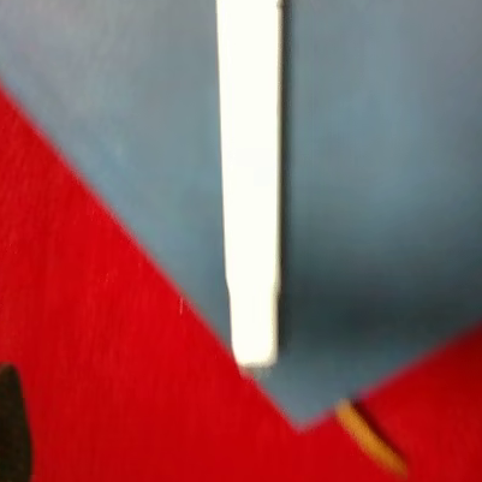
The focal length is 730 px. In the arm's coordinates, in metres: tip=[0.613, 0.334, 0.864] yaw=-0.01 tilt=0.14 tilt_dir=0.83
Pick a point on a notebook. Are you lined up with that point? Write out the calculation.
Notebook: at (436, 117)
Going straight down, the gripper lands at: (277, 226)
Error right in the picture: about 0.050 m
Error up in the picture: about 0.030 m
Picture right, in the arm's axes = (cos(yaw), sin(yaw)) = (cos(-0.01), sin(-0.01)) = (1.000, -0.010)
Picture up, in the arm's axes = (-sin(yaw), cos(yaw)) = (0.010, 1.000)
Move = error right * picture right + error up * picture up = 0.050 * (1.000, -0.010) + 0.030 * (0.010, 1.000) = (0.050, 0.029) m
Target = tip + move = (0.613, 0.334) + (0.050, 0.029) = (0.663, 0.363) m
Distance to move = sqrt(0.050^2 + 0.029^2) = 0.058 m
Lined up (within 0.02 m)? 0.058 >= 0.02, so no
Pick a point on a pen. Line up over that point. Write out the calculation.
Pen: at (250, 177)
Going straight down, the gripper lands at: (277, 226)
Error right in the picture: about -0.008 m
Error up in the picture: about 0.015 m
Picture right, in the arm's axes = (cos(yaw), sin(yaw)) = (cos(-0.01), sin(-0.01)) = (1.000, -0.010)
Picture up, in the arm's axes = (-sin(yaw), cos(yaw)) = (0.010, 1.000)
Move = error right * picture right + error up * picture up = -0.008 * (1.000, -0.010) + 0.015 * (0.010, 1.000) = (-0.008, 0.015) m
Target = tip + move = (0.613, 0.334) + (-0.008, 0.015) = (0.605, 0.349) m
Distance to move = sqrt((-0.008)^2 + 0.015^2) = 0.017 m
Lined up already (within 0.02 m)? 0.017 < 0.02, so yes
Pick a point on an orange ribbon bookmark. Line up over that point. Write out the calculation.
Orange ribbon bookmark: at (370, 439)
Going straight down, the gripper lands at: (277, 226)
Error right in the picture: about 0.034 m
Error up in the picture: about -0.089 m
Picture right, in the arm's axes = (cos(yaw), sin(yaw)) = (cos(-0.01), sin(-0.01)) = (1.000, -0.010)
Picture up, in the arm's axes = (-sin(yaw), cos(yaw)) = (0.010, 1.000)
Move = error right * picture right + error up * picture up = 0.034 * (1.000, -0.010) + (-0.089) * (0.010, 1.000) = (0.033, -0.089) m
Target = tip + move = (0.613, 0.334) + (0.033, -0.089) = (0.646, 0.245) m
Distance to move = sqrt(0.033^2 + (-0.089)^2) = 0.095 m
Lined up already (within 0.02 m)? 0.095 >= 0.02, so no
